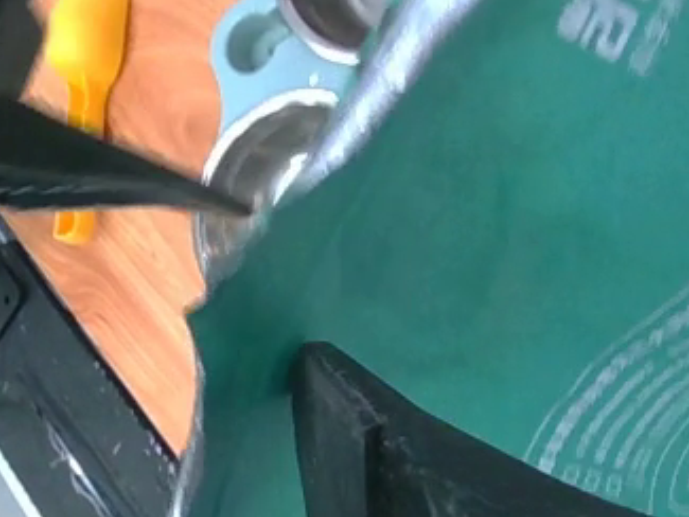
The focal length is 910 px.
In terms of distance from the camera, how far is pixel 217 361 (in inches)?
5.24

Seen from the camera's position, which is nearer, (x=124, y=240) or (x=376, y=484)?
(x=376, y=484)

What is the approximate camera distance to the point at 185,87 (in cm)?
60.0

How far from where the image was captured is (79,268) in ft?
2.088

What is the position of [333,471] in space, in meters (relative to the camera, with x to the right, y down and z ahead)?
(-0.002, 0.027, 0.117)

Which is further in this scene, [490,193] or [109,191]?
[109,191]

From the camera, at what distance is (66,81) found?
653 mm

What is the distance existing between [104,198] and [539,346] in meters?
0.137

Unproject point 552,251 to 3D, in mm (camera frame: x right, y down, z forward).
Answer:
(36, -1, 177)

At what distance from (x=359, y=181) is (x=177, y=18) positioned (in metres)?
0.496

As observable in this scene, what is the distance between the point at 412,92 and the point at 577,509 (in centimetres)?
8.2

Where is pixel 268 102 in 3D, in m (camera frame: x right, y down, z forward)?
(-0.043, -0.086, 0.503)

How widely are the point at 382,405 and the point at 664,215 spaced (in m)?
0.090

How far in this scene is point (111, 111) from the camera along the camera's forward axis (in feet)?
2.068

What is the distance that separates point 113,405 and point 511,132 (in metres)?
0.502

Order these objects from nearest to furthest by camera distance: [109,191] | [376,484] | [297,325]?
1. [376,484]
2. [297,325]
3. [109,191]

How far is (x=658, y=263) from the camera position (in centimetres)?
18.6

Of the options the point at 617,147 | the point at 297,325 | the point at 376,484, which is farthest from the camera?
the point at 617,147

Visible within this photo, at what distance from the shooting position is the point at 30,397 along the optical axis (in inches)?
25.53

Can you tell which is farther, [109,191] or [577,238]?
[109,191]

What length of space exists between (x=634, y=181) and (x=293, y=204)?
0.225ft

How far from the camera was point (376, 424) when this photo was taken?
10.4 centimetres

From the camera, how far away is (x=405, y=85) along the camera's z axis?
0.148 metres
